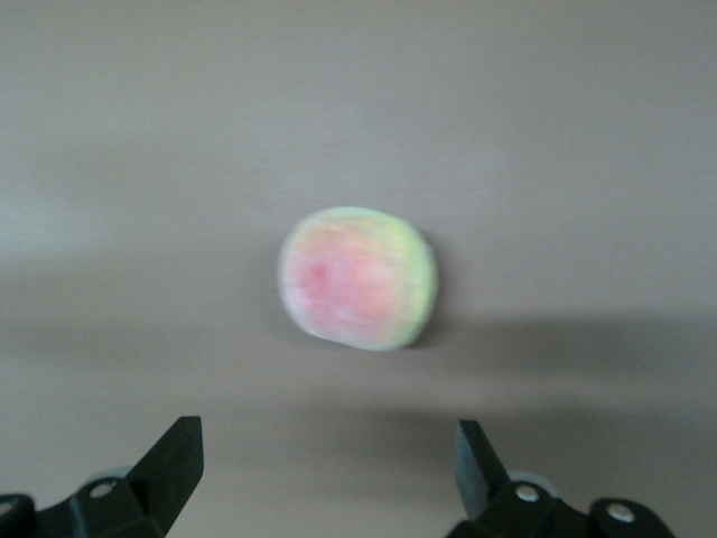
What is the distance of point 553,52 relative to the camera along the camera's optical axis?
9.27 inches

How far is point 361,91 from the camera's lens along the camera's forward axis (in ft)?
0.85

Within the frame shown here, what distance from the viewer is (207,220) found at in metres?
0.28

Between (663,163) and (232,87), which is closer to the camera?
(663,163)

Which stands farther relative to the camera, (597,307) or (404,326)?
(597,307)

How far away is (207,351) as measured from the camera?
0.932 ft

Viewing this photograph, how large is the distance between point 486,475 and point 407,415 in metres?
0.14

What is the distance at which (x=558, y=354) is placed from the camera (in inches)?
9.33

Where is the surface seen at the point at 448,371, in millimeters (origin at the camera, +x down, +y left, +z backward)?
(58, -50, -250)

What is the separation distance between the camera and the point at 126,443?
299mm

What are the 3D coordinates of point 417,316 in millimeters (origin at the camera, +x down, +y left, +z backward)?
(21, -26, -200)

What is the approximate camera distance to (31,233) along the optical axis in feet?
1.03

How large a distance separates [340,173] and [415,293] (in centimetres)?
10.3

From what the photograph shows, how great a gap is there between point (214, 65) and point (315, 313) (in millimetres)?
187

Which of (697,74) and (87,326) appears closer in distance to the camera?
(697,74)

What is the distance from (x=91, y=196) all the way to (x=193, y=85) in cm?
10.7

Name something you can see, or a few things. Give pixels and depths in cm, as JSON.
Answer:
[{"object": "peach", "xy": [356, 279], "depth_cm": 19.4}]

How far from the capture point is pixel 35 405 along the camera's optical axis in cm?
31.6
